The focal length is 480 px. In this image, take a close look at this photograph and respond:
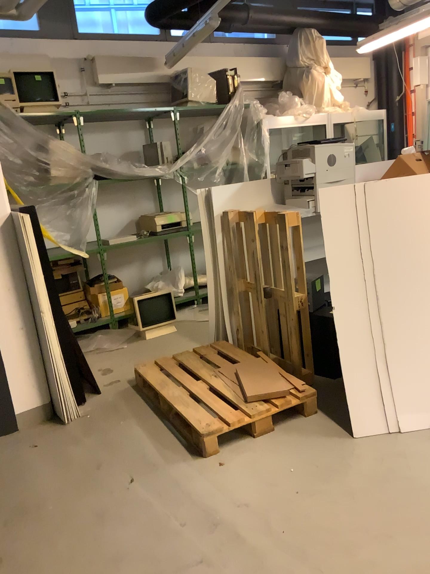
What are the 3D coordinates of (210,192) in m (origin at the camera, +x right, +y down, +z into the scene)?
(-0.03, -0.70, 3.77)

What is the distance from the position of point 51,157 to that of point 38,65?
0.89m

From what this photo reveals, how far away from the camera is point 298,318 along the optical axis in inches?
127

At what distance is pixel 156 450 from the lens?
272cm

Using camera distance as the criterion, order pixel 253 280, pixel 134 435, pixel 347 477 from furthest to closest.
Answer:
1. pixel 253 280
2. pixel 134 435
3. pixel 347 477

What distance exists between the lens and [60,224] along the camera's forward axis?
4.52m

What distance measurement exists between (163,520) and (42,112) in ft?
12.3

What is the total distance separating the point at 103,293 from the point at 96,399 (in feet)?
5.15

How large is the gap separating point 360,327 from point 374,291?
0.22 meters

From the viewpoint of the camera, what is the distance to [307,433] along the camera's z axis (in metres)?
2.70

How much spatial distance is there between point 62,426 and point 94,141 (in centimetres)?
283

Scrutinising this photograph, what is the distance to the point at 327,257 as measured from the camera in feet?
8.79

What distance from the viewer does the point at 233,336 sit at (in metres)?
4.03

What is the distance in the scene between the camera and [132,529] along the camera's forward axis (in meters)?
2.14

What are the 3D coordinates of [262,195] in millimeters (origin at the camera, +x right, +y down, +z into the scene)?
(390, -695, 3863)

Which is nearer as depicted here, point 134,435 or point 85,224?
point 134,435

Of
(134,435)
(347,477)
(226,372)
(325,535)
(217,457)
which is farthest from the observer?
(226,372)

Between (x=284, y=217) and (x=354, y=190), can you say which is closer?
(x=354, y=190)

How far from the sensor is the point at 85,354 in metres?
4.34

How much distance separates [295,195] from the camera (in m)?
3.77

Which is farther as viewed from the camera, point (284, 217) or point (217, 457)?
point (284, 217)

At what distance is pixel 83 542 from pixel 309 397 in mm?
1471

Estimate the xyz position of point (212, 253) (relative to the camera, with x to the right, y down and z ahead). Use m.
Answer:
(-0.01, -0.22, 3.87)
